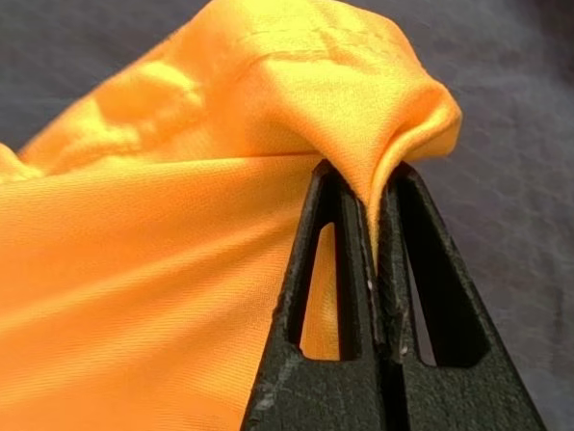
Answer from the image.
At what distance from the camera does point [573, 338] appear?
A) 0.15 meters
B) 0.09 meters
-> A
How far back from the lens is point [540, 256]?
A) 0.16 meters
B) 0.33 meters
-> A
In the actual world, point [540, 256] is how far from point [17, 63]?
A) 0.16 meters
B) 0.65 meters
C) 1.28 meters
D) 0.33 meters
-> A
Estimate depth: point [17, 63].
A) 0.28 meters
B) 0.20 meters
-> B
